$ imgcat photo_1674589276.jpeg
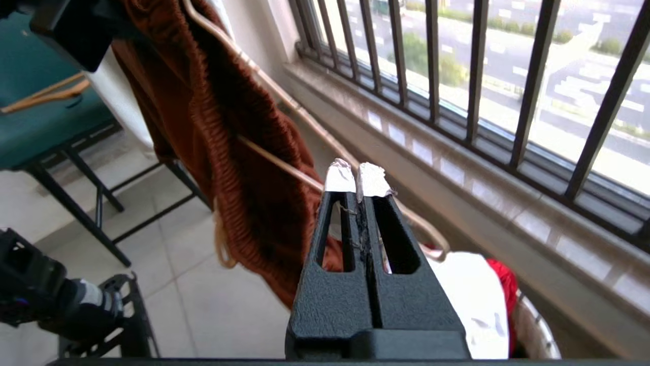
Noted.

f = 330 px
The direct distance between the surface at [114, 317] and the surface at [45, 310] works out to 10.9 cm.
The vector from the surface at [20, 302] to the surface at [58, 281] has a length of 5.0 cm.
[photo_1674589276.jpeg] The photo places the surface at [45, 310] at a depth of 47.5 cm.
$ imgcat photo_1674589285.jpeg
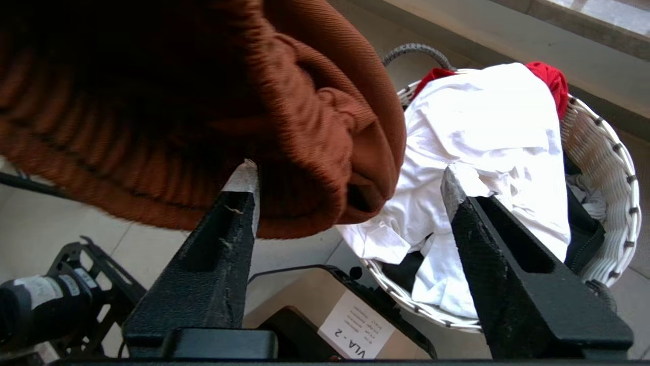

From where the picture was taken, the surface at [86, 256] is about 49.2 cm away.
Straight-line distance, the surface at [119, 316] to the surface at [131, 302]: 2.8 cm.
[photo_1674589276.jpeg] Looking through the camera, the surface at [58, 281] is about 49.2 cm away.
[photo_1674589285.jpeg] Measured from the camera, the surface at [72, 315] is 42.9 cm away.
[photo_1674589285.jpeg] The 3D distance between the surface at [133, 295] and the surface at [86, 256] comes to 11.3 cm.
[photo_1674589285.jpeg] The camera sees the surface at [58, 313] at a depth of 41.5 cm.
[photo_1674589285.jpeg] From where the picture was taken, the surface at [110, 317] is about 45.2 cm away.
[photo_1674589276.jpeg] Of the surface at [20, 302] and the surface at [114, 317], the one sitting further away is the surface at [114, 317].
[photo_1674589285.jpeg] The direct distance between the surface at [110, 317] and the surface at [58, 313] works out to 6.0 cm.
